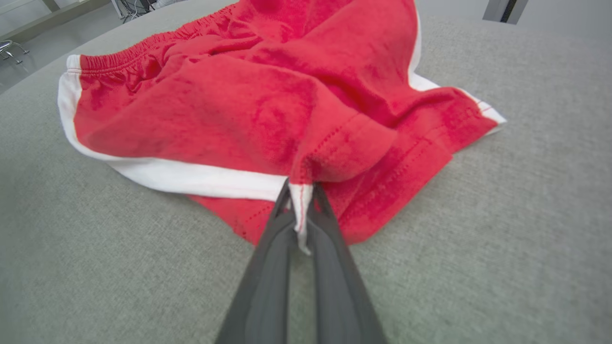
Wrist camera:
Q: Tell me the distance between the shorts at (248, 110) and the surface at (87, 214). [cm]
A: Somewhere around 12.9 centimeters.
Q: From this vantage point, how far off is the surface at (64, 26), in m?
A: 1.917 meters or so.
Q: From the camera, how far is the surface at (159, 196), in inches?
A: Close to 5.6 inches.
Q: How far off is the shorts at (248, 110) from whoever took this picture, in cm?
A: Depth: 10.8 centimeters.
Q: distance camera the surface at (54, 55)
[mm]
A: About 1519 millimeters.
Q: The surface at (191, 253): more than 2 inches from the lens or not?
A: Yes.
